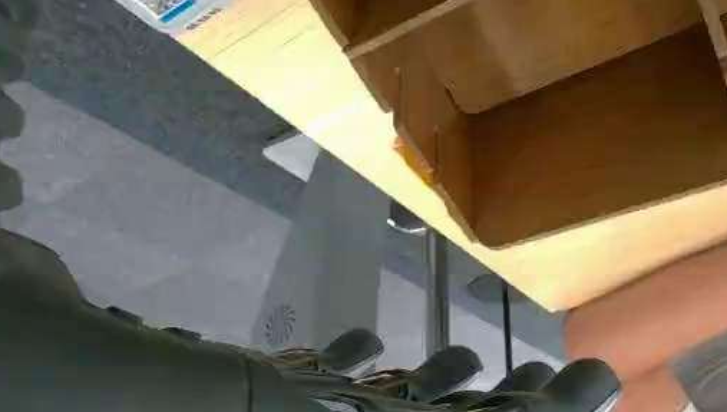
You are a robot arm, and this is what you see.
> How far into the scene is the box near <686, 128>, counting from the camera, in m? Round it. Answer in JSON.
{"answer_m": 0.19}
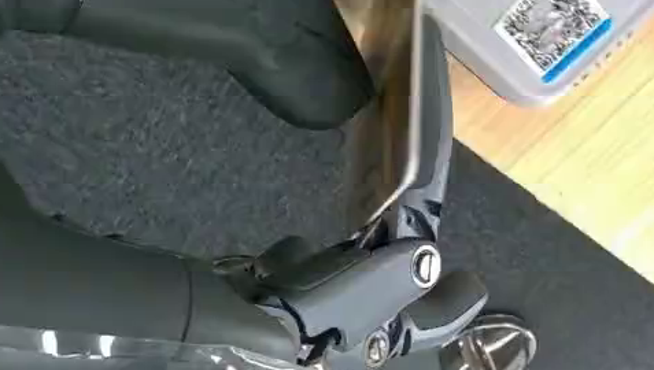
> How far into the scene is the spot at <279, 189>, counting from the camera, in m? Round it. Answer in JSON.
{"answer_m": 1.17}
